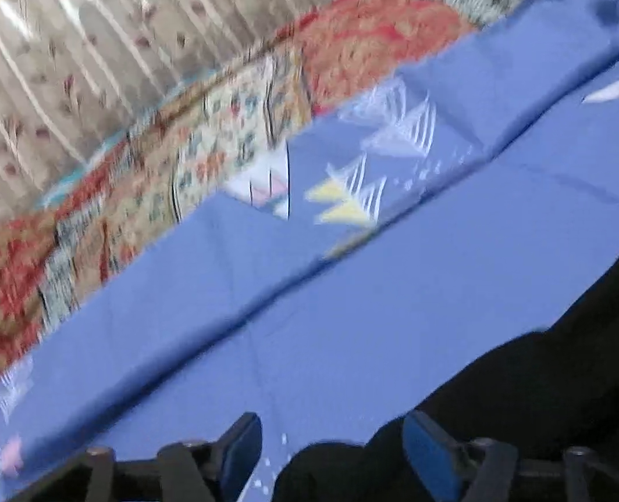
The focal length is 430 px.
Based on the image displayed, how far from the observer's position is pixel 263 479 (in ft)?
0.722

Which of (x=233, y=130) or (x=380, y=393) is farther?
(x=233, y=130)

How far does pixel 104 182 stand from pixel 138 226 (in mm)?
456

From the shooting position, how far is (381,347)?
0.252m

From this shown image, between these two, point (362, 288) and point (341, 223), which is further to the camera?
point (341, 223)

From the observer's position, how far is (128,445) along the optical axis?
32.5cm

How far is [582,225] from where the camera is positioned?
22.9cm

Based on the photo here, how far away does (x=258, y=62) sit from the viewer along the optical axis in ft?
2.313

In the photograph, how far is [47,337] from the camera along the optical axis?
491 millimetres

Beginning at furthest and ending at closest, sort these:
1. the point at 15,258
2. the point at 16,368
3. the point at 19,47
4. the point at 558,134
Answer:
the point at 19,47 → the point at 15,258 → the point at 16,368 → the point at 558,134

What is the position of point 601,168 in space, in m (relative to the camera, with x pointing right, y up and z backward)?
(0.200, 0.066, -0.251)

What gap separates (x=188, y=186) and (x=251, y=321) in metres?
0.195

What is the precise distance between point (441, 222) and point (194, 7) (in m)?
1.031

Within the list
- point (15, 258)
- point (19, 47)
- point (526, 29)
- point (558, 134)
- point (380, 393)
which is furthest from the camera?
point (19, 47)

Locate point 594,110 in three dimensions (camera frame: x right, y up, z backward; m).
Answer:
(0.236, 0.131, -0.297)

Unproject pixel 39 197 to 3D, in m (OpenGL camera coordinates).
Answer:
(-0.762, 0.180, -1.057)

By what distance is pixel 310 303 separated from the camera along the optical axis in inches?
13.00

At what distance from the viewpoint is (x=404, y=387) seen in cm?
22.0

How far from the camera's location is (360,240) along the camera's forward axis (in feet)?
1.159

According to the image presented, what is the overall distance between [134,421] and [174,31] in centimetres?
102.3

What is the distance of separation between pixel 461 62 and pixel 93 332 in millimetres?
483

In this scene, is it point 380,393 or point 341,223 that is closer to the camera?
point 380,393

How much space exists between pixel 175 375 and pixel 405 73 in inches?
14.51
